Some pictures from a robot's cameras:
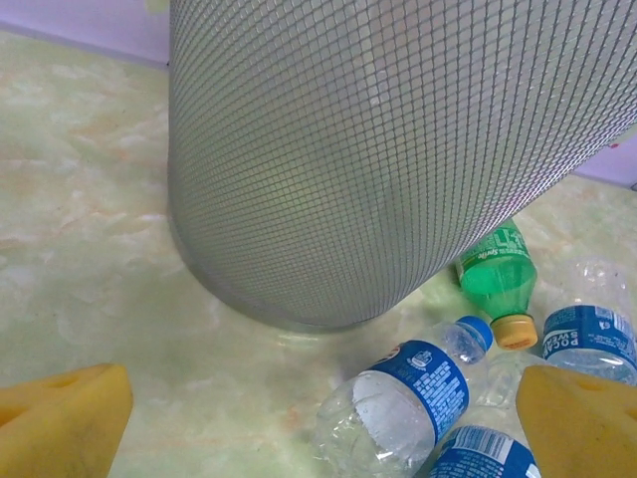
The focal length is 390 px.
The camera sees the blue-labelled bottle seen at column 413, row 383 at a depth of 8.5 in.
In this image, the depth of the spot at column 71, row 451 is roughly 2.8 in.
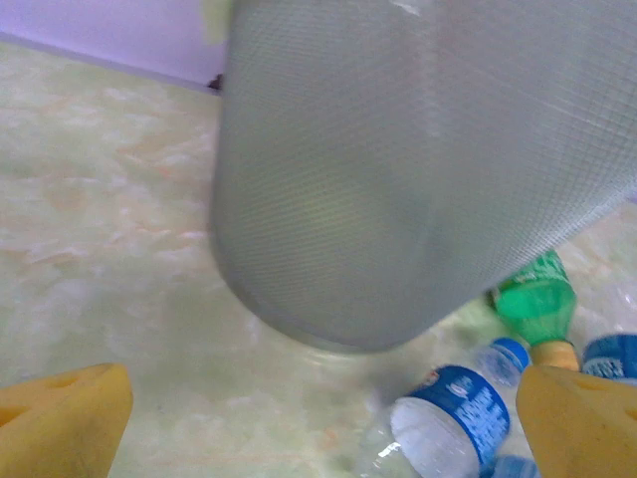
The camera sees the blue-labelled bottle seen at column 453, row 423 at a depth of 8.1 in.
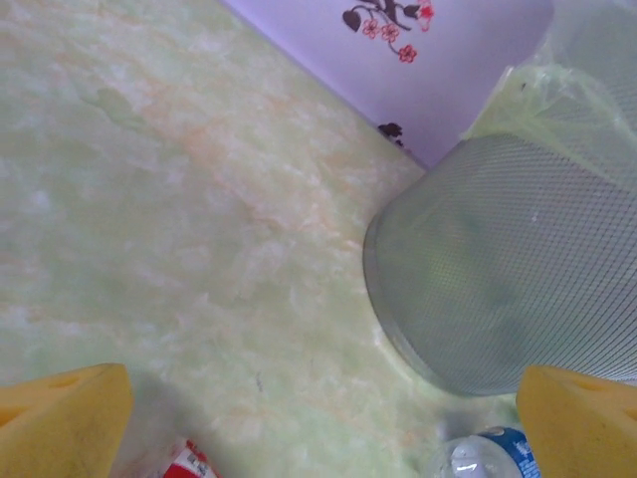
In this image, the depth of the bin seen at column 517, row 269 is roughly 9.6 in.
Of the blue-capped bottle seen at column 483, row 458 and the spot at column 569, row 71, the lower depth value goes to the spot at column 569, row 71.
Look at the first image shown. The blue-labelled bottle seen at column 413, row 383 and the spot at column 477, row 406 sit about 4.1 in from each other.
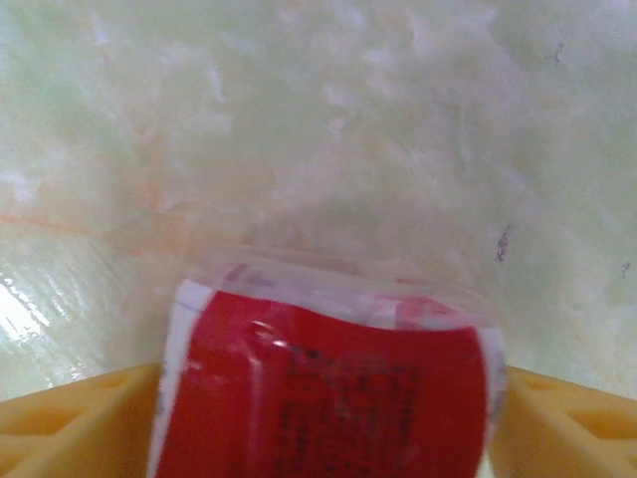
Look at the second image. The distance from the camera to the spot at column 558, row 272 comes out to 12.6 in.
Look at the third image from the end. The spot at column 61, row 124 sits 12.4 in from the camera.
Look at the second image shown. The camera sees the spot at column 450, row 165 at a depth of 5.5 in.
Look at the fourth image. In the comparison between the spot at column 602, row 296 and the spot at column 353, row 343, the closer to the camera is the spot at column 353, row 343.
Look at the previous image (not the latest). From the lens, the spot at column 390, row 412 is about 12.1 in away.
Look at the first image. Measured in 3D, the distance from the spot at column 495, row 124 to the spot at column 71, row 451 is 5.6 in.
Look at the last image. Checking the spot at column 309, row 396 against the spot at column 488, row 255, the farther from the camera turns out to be the spot at column 488, row 255.
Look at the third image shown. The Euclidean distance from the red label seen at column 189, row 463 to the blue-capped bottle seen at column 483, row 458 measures 8.3 in.
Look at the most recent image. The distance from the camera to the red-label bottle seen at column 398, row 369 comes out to 2.7 in.
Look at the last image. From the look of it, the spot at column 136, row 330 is 4.0 in from the camera.
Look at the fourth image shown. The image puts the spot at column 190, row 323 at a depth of 2.8 in.
